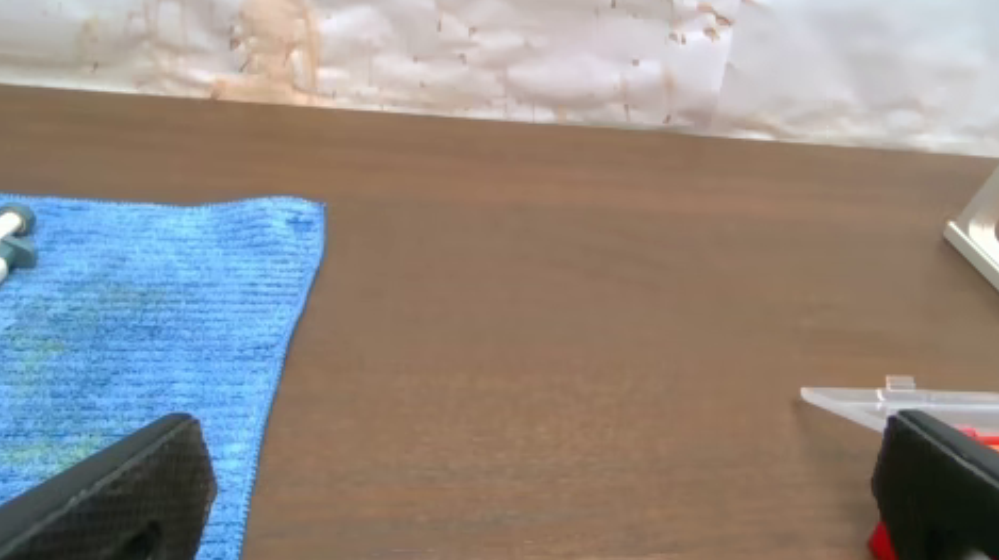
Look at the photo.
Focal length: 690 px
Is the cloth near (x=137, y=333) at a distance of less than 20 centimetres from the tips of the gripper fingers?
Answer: no
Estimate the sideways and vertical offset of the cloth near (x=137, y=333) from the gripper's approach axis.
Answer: 20.3 centimetres left and 13.4 centimetres down
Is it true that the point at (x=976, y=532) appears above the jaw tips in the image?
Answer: no
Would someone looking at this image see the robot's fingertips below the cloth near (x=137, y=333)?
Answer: yes
